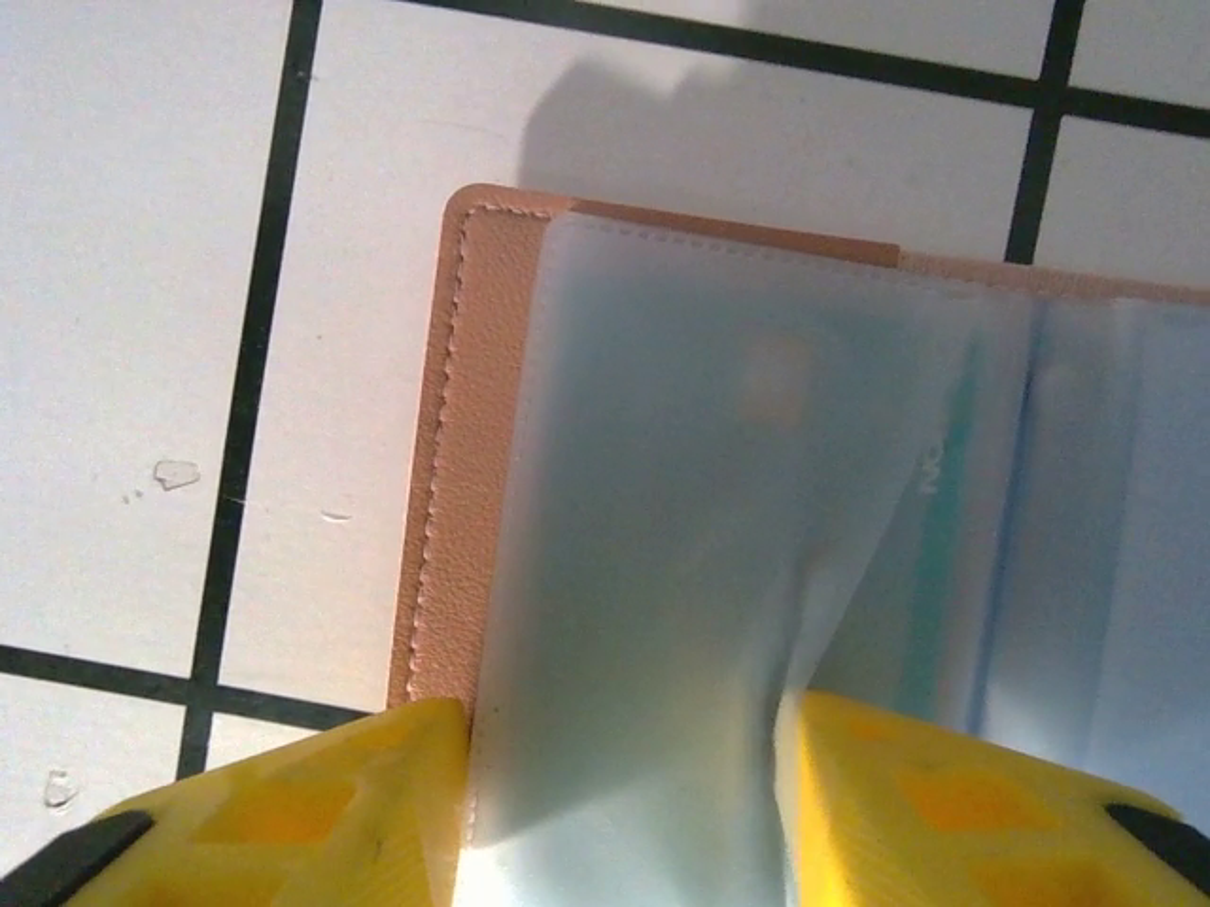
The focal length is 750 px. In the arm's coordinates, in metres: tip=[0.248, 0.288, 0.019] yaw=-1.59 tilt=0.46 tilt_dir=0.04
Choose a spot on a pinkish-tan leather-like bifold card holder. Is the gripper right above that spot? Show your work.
Pinkish-tan leather-like bifold card holder: pixel (454, 492)
Spot straight below the gripper: (621, 736)
Offset right in the picture: about -0.022 m
Offset up in the picture: about 0.031 m
Picture right, in the arm's axes = (cos(yaw), sin(yaw)) = (cos(-1.59), sin(-1.59)) = (-0.019, -1.000)
Picture up, in the arm's axes = (-sin(yaw), cos(yaw)) = (1.000, -0.019)
Move = offset right * picture right + offset up * picture up = -0.022 * (-0.019, -1.000) + 0.031 * (1.000, -0.019) = (0.031, 0.021) m
Goal = tip + move = (0.248, 0.288) + (0.031, 0.021) = (0.279, 0.309) m
Length of the move = sqrt(0.031^2 + 0.021^2) = 0.037 m
Lined up (within 0.02 m)? 0.037 >= 0.02, so no
